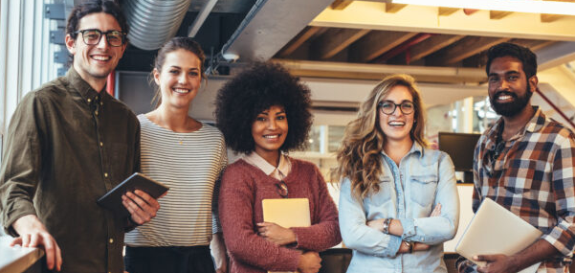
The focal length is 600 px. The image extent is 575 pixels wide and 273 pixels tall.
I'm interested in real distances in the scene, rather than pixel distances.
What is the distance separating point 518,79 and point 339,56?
497 centimetres

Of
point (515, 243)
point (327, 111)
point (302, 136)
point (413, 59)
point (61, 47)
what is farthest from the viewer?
point (327, 111)

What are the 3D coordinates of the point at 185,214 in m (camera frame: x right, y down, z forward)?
(-0.40, 0.30, 2.34)

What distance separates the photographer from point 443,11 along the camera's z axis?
522cm

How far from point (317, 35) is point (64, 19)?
348 centimetres

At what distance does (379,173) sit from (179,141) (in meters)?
0.79

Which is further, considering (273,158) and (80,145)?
(273,158)

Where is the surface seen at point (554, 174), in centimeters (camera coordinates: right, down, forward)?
(101, 14, 229)

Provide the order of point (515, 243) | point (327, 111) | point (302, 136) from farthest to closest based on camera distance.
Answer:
1. point (327, 111)
2. point (302, 136)
3. point (515, 243)

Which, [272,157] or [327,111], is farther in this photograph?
[327,111]

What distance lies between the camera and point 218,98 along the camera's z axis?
2.83m

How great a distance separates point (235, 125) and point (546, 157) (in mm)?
1287

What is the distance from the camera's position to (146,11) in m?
3.67

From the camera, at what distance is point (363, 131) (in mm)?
2426

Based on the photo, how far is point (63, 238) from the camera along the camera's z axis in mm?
1818

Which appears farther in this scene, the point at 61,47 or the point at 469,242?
the point at 61,47

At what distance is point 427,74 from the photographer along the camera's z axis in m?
7.18

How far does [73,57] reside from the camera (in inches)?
86.2

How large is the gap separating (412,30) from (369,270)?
349 centimetres

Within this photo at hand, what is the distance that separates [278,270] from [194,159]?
546mm

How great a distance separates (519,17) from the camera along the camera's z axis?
539cm

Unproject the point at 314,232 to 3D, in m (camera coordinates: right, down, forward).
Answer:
(0.10, 0.37, 2.33)

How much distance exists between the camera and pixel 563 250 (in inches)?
86.6
